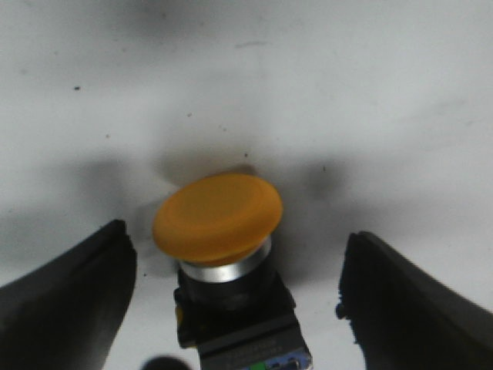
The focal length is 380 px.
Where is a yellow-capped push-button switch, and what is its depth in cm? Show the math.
Pixel: (216, 220)
Edges: (157, 244), (279, 195)
Apparent size = √((279 − 157)² + (244 − 195)²) = 131 px
Physical size ≈ 3.8 cm
Depth = focal length × physical size / apparent size = 380 × 3.8 / 131 = 11.0 cm
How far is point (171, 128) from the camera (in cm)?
11.7
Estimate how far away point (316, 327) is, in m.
0.16
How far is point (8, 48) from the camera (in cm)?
10.1
